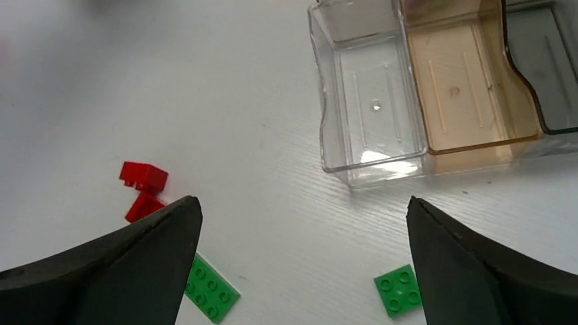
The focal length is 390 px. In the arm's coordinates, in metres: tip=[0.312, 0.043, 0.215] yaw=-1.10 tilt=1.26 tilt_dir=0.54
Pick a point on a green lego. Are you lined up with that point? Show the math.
Green lego: at (207, 290)
Where the gripper would land if lowered straight down: (366, 266)
Error right in the image ≈ -0.142 m
Error up in the image ≈ -0.020 m
Image right, in the arm's axes = (cos(yaw), sin(yaw)) = (cos(-1.10), sin(-1.10)) = (0.454, -0.891)
Image up, in the arm's axes = (-sin(yaw), cos(yaw)) = (0.891, 0.454)
Move = error right × image right + error up × image up = -0.142 × (0.454, -0.891) + (-0.020) × (0.891, 0.454) = (-0.082, 0.117) m
New position = tip + move = (0.312, 0.043) + (-0.082, 0.117) = (0.230, 0.160) m
Length of the move = √((-0.082)² + 0.117²) = 0.143 m
Lined up (within 0.02 m)? 0.143 ≥ 0.02, so no
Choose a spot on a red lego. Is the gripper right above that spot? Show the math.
Red lego: at (145, 177)
Where the gripper would land if lowered straight down: (366, 266)
Error right in the image ≈ -0.206 m
Error up in the image ≈ 0.084 m
Image right, in the arm's axes = (cos(yaw), sin(yaw)) = (cos(-1.10), sin(-1.10)) = (0.454, -0.891)
Image up, in the arm's axes = (-sin(yaw), cos(yaw)) = (0.891, 0.454)
Move = error right × image right + error up × image up = -0.206 × (0.454, -0.891) + 0.084 × (0.891, 0.454) = (-0.019, 0.222) m
New position = tip + move = (0.312, 0.043) + (-0.019, 0.222) = (0.293, 0.265) m
Length of the move = √((-0.019)² + 0.222²) = 0.223 m
Lined up (within 0.02 m)? 0.223 ≥ 0.02, so no
